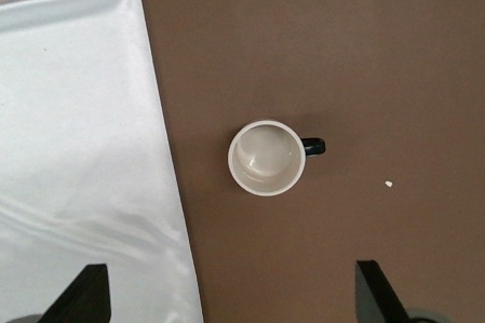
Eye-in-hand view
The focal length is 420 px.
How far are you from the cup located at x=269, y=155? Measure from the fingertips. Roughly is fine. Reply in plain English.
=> Approximately 17 inches.
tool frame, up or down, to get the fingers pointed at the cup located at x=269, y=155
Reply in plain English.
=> Shift down.
